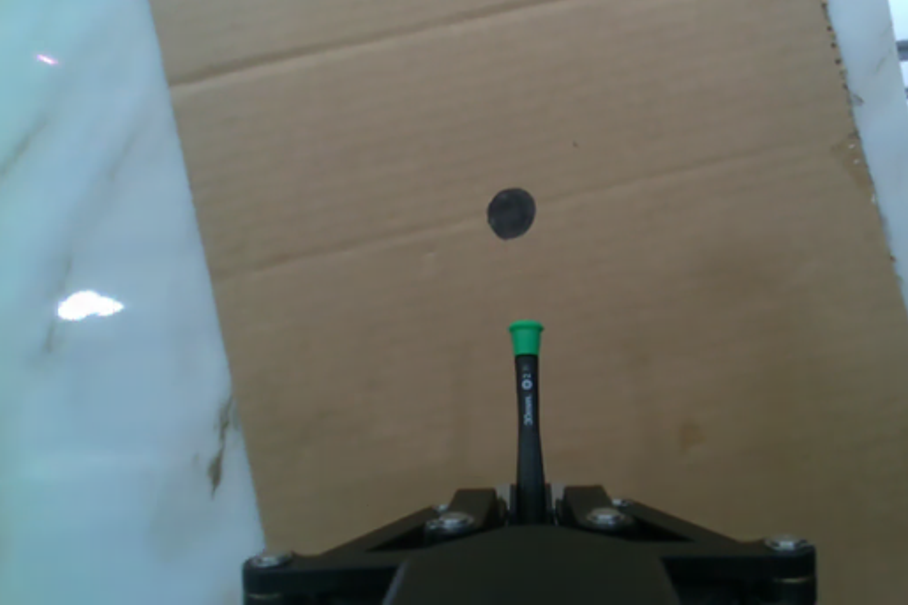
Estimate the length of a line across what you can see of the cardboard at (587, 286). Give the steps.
Physical size ≈ 29.6 cm
Edges: (215, 286), (896, 286)
Size in the image = 896 − 215 = 681 px
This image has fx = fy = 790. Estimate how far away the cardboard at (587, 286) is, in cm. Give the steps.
Depth = focal length × physical size / size in the image = 790 × 29.6 / 681 = 34.3 cm
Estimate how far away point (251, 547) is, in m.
0.345
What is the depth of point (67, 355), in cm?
35.0
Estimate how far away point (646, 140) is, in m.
0.349
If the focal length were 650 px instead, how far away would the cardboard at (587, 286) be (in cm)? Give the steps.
Depth = focal length × physical size / size in the image = 650 × 29.6 / 681 = 28.3 cm
